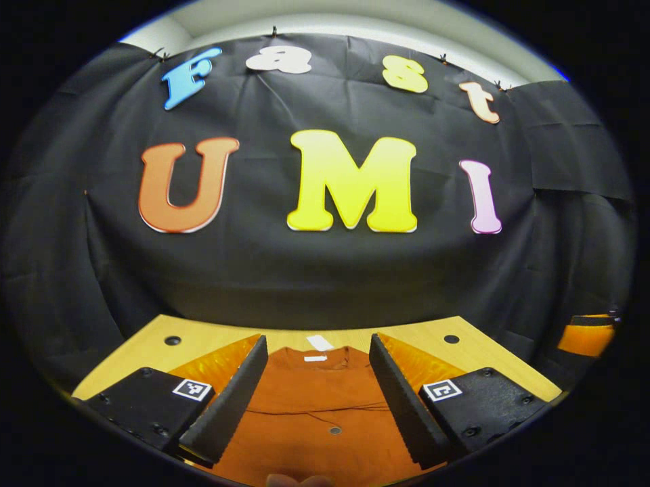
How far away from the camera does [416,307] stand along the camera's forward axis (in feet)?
1.90

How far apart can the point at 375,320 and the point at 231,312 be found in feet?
1.34

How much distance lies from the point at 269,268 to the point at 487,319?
838mm

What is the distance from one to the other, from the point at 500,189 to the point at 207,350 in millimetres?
1123

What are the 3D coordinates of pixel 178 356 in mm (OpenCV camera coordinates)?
(-416, 361, 429)

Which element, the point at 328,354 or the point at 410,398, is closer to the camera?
the point at 410,398

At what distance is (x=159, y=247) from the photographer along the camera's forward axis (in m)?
0.46

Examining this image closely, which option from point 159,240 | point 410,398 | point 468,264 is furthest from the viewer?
point 468,264

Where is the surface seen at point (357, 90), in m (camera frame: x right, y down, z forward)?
(0.096, -0.506, 0.474)

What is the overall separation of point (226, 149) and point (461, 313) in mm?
919

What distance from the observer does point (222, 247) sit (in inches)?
19.15

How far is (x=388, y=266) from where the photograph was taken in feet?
1.77

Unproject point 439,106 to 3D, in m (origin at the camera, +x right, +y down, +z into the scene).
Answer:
(0.374, -0.511, 0.496)

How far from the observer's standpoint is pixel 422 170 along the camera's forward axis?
51.7 centimetres

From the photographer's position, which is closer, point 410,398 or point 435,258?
point 410,398

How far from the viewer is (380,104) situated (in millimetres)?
487

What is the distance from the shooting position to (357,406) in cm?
33.0

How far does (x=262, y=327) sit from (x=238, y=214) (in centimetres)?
35.8

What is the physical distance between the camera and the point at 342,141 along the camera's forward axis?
1.604 feet

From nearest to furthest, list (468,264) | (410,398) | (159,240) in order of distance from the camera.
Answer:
1. (410,398)
2. (159,240)
3. (468,264)

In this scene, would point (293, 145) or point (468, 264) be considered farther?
point (468, 264)

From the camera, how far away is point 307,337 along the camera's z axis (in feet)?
1.94

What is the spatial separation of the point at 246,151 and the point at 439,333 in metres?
0.84
